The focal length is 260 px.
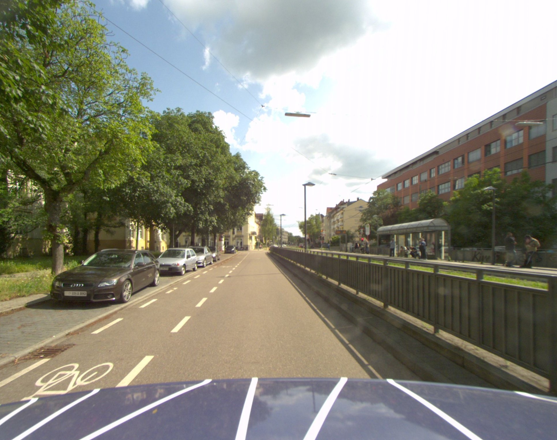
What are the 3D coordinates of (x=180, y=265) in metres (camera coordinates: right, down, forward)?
(-4.84, 2.21, 12.28)

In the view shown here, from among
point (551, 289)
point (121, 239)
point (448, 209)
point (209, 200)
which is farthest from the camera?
point (448, 209)

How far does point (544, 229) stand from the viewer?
2903 cm

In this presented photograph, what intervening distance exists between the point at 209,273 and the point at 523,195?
113 feet

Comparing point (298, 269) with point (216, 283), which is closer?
point (216, 283)

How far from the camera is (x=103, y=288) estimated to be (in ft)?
20.1

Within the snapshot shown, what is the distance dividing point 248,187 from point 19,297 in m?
21.4

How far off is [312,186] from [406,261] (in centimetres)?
1150

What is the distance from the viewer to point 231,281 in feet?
37.6

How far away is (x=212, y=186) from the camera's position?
22.3 metres

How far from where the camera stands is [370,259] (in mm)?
27240

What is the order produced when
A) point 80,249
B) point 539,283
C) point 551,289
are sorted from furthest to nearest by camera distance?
point 80,249, point 539,283, point 551,289

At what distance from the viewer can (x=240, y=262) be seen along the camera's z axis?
78.2 feet

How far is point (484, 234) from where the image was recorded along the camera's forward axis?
3012 cm

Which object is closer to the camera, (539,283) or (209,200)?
(539,283)

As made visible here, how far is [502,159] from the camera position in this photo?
46881 mm

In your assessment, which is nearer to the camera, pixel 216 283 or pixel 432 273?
pixel 216 283

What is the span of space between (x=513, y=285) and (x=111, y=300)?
14443mm

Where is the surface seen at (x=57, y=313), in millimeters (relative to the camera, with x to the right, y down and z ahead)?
(-5556, 2314, 5914)

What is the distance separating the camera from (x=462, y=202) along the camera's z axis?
3430 centimetres

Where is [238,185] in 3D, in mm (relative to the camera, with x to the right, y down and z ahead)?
(-4035, -3221, 25558)

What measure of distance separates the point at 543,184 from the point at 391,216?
21146 millimetres

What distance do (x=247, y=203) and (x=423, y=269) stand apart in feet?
50.1
